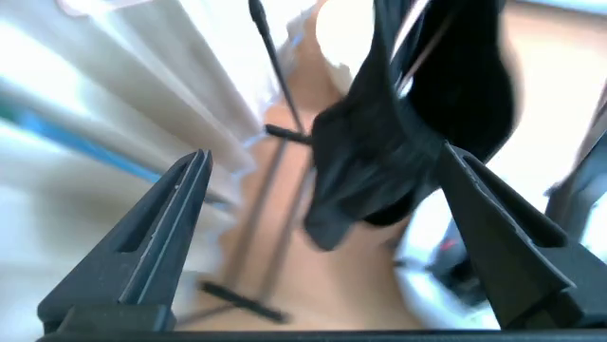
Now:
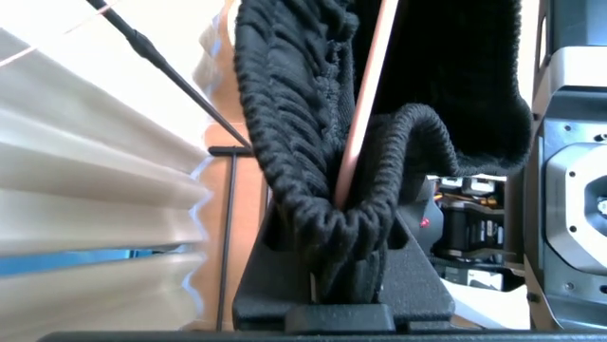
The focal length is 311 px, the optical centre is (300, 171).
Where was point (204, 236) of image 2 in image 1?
[240, 201]
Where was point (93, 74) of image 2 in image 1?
[202, 29]
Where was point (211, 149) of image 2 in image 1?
[267, 126]
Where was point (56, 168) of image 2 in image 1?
[155, 96]
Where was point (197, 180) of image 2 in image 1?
[247, 150]
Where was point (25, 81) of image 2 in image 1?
[158, 19]
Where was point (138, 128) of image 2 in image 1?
[219, 86]
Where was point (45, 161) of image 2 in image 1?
[150, 87]
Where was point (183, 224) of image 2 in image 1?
[228, 184]
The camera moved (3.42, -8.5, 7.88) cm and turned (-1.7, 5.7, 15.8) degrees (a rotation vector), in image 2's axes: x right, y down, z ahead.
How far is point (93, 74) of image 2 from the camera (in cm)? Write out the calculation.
In image 1: (202, 29)
Lens distortion: small
Corrected for the turn = (202, 29) rotated by (1.7, -5.7, -15.8) degrees = (127, 50)
Disparity in x = 127 - 93 = 34 px
Pixels from centre = 127 - 300 = -173 px
Depth = (focal length × move right - pixels from centre × move ahead) / disparity = (311 × 3.42 - (-173) × 7.88) / 34 = (1063.62 - (-1363.24)) / 34 = 2426.86 / 34 = 71.4 cm
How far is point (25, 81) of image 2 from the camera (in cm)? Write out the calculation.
In image 1: (158, 19)
Lens distortion: small
Corrected for the turn = (158, 19) rotated by (1.7, -5.7, -15.8) degrees = (76, 50)
Disparity in x = 76 - 25 = 51 px
Pixels from centre = 76 - 300 = -224 px
Depth = (focal length × move right - pixels from centre × move ahead) / disparity = (311 × 3.42 - (-224) × 7.88) / 51 = (1063.62 - (-1765.12)) / 51 = 2828.74 / 51 = 55.5 cm
